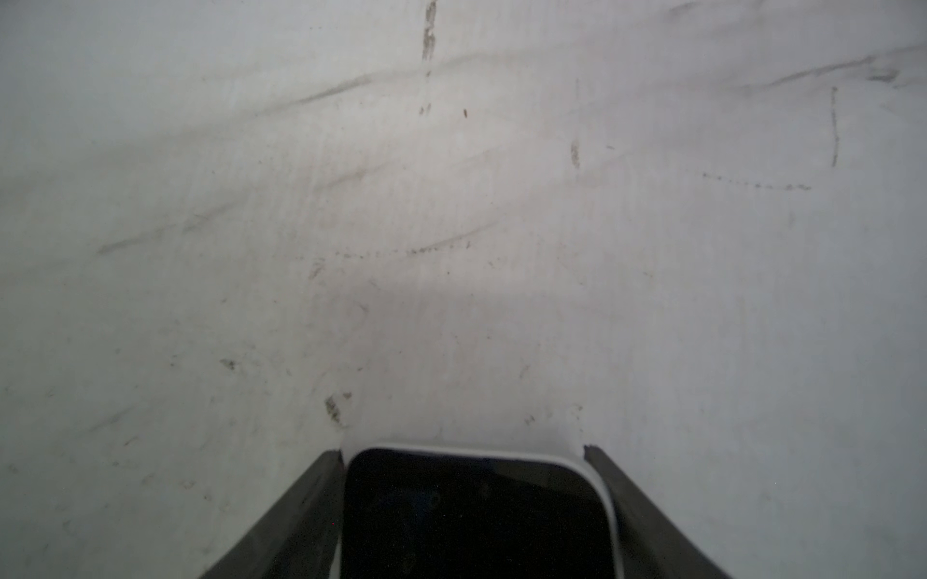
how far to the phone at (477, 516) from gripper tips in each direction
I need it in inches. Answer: right 0.2 in; down 0.2 in; back 0.4 in
